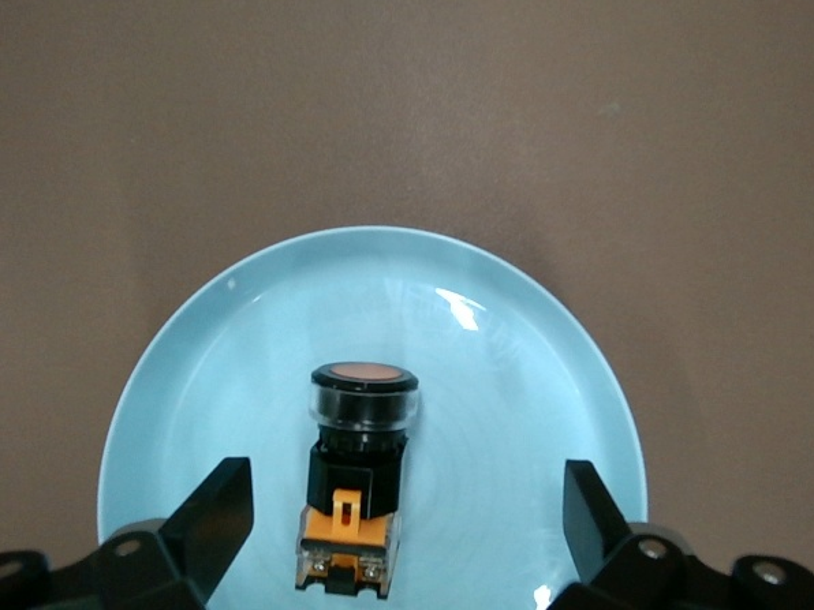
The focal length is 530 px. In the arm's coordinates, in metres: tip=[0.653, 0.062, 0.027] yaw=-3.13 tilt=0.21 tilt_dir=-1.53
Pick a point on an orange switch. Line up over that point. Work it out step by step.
Orange switch: at (357, 474)
Where the gripper would land: (414, 468)
Gap right in the image ≈ -0.015 m
Gap up in the image ≈ 0.006 m
Image right, in the arm's axes = (cos(yaw), sin(yaw)) = (cos(-3.13), sin(-3.13)) = (-1.000, -0.012)
Image up, in the arm's axes = (-sin(yaw), cos(yaw)) = (0.012, -1.000)
Move = gap right * image right + gap up * image up = -0.015 * (-1.000, -0.012) + 0.006 * (0.012, -1.000) = (0.015, -0.006) m
New position = tip + move = (0.653, 0.062) + (0.015, -0.006) = (0.668, 0.056) m
Distance to move = sqrt(0.015^2 + (-0.006)^2) = 0.016 m
Already lined up (within 0.02 m)? 0.016 < 0.02, so yes
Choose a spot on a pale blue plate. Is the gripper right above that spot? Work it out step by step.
Pale blue plate: at (247, 366)
Where the gripper would land: (414, 468)
Gap right in the image ≈ -0.062 m
Gap up in the image ≈ 0.039 m
Image right, in the arm's axes = (cos(yaw), sin(yaw)) = (cos(-3.13), sin(-3.13)) = (-1.000, -0.012)
Image up, in the arm's axes = (-sin(yaw), cos(yaw)) = (0.012, -1.000)
Move = gap right * image right + gap up * image up = -0.062 * (-1.000, -0.012) + 0.039 * (0.012, -1.000) = (0.062, -0.038) m
New position = tip + move = (0.653, 0.062) + (0.062, -0.038) = (0.715, 0.024) m
Distance to move = sqrt(0.062^2 + (-0.038)^2) = 0.073 m
Lined up (within 0.02 m)? 0.073 >= 0.02, so no
